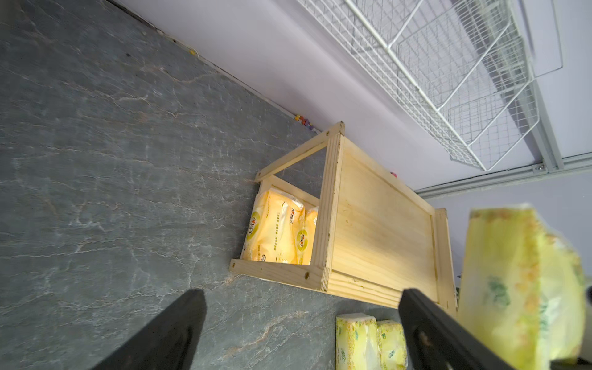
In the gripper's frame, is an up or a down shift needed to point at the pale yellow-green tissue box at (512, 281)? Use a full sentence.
For pointing at the pale yellow-green tissue box at (512, 281), the required vertical shift in the gripper's frame is down.
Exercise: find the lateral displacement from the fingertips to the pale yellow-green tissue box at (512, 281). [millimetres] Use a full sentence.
The side-to-side move that centers the gripper on the pale yellow-green tissue box at (512, 281) is 144 millimetres right.
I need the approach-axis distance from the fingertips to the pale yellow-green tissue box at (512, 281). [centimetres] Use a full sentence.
The approach depth from the fingertips to the pale yellow-green tissue box at (512, 281) is about 3.3 centimetres.
